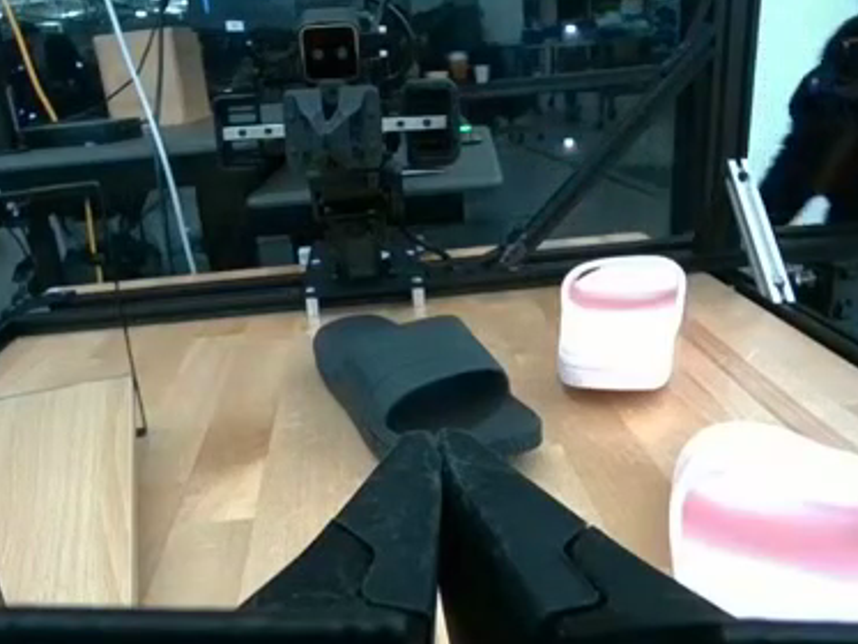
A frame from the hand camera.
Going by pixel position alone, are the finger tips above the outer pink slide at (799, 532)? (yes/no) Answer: Yes
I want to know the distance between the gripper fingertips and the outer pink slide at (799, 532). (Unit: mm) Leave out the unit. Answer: 300
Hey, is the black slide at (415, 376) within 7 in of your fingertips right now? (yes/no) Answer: No
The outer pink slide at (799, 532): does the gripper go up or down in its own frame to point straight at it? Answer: down
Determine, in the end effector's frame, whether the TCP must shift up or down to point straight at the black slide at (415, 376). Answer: down
